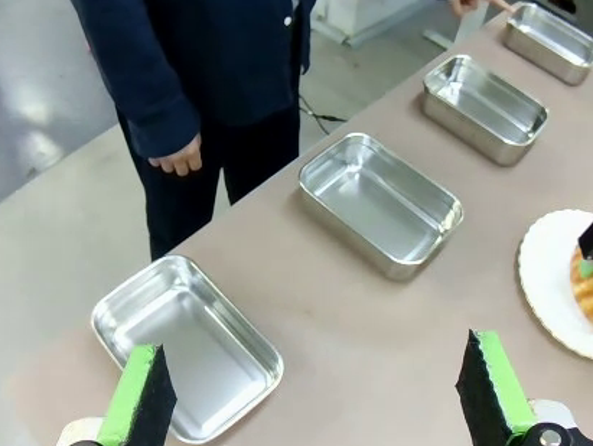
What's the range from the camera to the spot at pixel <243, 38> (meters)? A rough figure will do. 0.66
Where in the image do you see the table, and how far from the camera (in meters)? <385, 360>, 0.56 m
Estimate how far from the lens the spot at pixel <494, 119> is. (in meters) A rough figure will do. 0.81
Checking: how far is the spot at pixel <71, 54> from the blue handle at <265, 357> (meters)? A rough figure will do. no blue handle in view
